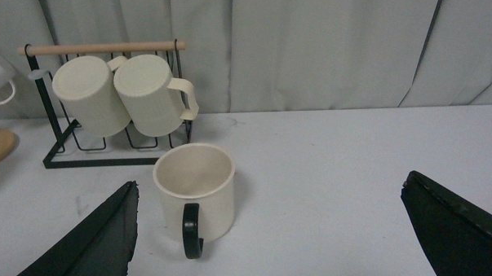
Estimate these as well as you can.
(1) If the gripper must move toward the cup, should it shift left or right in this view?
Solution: Left
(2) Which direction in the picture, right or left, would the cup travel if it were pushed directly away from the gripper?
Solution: Left
